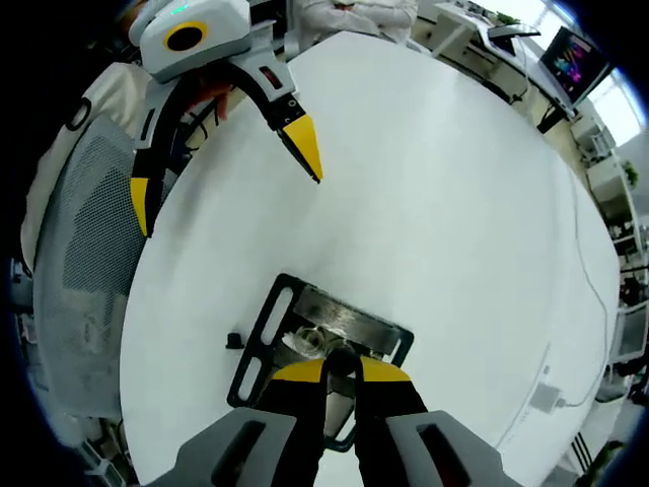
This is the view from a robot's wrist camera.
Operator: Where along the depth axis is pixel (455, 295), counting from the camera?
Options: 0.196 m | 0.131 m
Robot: 0.196 m
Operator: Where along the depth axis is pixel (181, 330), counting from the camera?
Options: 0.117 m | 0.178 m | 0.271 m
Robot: 0.178 m
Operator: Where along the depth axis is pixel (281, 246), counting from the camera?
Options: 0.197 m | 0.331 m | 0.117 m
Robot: 0.197 m
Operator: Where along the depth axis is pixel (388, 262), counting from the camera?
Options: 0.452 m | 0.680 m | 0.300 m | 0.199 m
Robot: 0.199 m
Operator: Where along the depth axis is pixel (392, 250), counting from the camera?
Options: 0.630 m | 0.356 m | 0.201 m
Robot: 0.201 m
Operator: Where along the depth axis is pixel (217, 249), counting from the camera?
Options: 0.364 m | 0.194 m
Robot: 0.194 m
